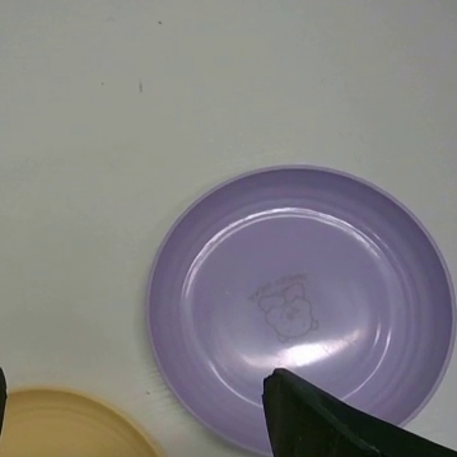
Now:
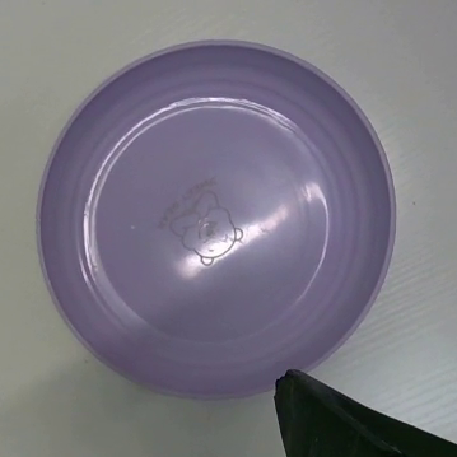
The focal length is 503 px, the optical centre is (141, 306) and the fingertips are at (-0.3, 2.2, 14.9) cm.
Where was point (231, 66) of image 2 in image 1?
[339, 192]
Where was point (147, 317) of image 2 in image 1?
[220, 370]
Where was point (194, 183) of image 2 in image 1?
[287, 274]
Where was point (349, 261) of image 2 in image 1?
[404, 371]
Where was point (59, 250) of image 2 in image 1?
[162, 290]
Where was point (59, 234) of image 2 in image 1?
[165, 277]
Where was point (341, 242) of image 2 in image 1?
[401, 352]
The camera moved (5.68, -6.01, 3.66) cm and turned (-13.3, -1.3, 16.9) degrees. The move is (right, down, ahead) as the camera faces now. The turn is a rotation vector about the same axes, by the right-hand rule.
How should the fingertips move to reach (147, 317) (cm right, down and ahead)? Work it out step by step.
Same point in image 1: (220, 370)
Lens distortion: small
Without the rotation = (220, 370) rotated by (13.3, 1.3, -16.9) degrees = (230, 227)
Parallax in y = 227 − 317 = -90 px
Pixels from centre = 227 − 306 = -79 px
Depth = (focal length × move down − pixels from centre × move ahead) ÷ parallax = (503 × (-6.01) − (-79) × 3.66) ÷ (-90) = (-3023.03 − (-289.14)) ÷ (-90) = -2733.89 ÷ (-90) = 30.4 cm
Right of the camera = (x − centre x) × depth ÷ focal length = (147 − 141) × 30.4 ÷ 503 = 0.4 cm
Down from the camera = (y − centre y) × depth ÷ focal length = (317 − 306) × 30.4 ÷ 503 = 0.7 cm
Offset = (right, down, depth) − fingertips = (0.4, 0.7, 30.4) − (-0.3, 2.2, 14.9) = (0.7, -1.5, 15.5) cm
Would the fingertips close on that exact spot? no
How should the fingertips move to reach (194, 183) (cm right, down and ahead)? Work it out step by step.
Same point in image 1: (287, 274)
Lens distortion: small
Without the rotation = (287, 274) rotated by (13.3, 1.3, -16.9) degrees = (273, 107)
Parallax in x = 273 − 194 = 79 px
Pixels from centre = 273 − 141 = 132 px
Depth = (focal length × move right − pixels from centre × move ahead) ÷ parallax = (503 × 5.68 − 132 × 3.66) ÷ 79 = (2857.04 − 483.12) ÷ 79 = 2373.92 ÷ 79 = 30.0 cm
Right of the camera = (x − centre x) × depth ÷ focal length = (194 − 141) × 30.0 ÷ 503 = 3.2 cm
Down from the camera = (y − centre y) × depth ÷ focal length = (183 − 306) × 30.0 ÷ 503 = -7.3 cm
Offset = (right, down, depth) − fingertips = (3.2, -7.3, 30.0) − (-0.3, 2.2, 14.9) = (3.5, -9.5, 15.1) cm
Would the fingertips close on that exact spot? no
